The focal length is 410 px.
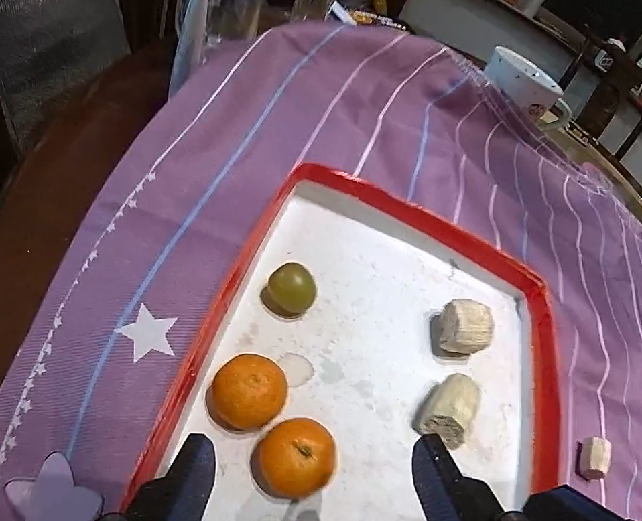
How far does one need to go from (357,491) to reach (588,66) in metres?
1.669

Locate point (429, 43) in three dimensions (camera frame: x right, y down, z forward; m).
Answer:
(0.115, -0.239, 0.390)

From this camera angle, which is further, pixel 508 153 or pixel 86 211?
pixel 508 153

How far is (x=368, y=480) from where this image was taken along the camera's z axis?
180 mm

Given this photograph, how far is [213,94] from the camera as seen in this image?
0.953 ft

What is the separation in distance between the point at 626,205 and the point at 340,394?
0.657 m

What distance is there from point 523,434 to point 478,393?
0.191 feet

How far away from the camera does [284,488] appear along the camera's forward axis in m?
0.151

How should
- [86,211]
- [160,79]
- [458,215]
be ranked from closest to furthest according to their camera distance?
[86,211] → [458,215] → [160,79]

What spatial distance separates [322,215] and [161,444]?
7.21 inches

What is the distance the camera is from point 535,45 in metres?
1.269

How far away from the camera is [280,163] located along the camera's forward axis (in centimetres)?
29.1

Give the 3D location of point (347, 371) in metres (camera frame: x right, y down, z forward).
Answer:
(0.014, 0.060, 0.215)

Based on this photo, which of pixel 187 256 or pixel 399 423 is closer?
pixel 399 423

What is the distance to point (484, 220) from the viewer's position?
1.073ft

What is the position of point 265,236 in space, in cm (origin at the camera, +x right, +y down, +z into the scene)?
(-3.4, -1.5, 25.4)

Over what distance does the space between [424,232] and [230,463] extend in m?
0.200

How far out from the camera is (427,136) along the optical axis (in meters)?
0.359

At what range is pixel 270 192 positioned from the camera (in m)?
0.277

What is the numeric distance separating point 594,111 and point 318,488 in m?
1.615

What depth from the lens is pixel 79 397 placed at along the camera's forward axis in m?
0.171

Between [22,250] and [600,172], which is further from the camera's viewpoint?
[600,172]

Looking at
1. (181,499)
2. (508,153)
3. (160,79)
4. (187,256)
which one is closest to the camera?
(181,499)
